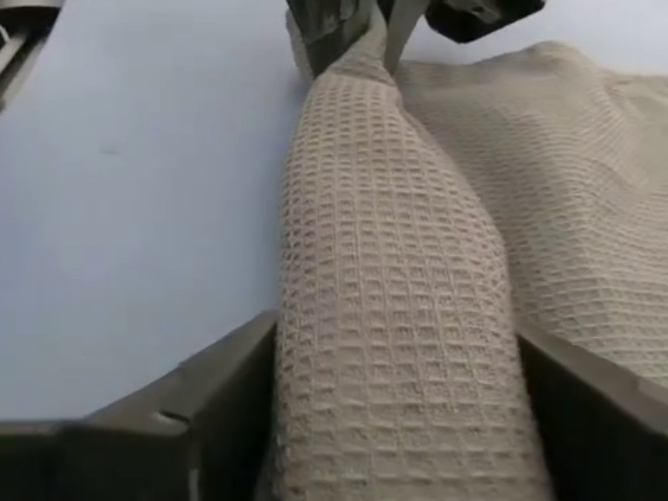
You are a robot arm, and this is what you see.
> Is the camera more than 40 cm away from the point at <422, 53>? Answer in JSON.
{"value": false}
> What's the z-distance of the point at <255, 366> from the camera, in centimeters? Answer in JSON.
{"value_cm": 8.2}
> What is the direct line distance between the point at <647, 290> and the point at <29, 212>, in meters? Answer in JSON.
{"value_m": 0.178}
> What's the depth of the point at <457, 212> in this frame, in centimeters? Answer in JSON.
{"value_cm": 10.4}
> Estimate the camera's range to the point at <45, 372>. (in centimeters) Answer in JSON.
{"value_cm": 9.4}
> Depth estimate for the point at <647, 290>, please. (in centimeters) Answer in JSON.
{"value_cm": 13.2}
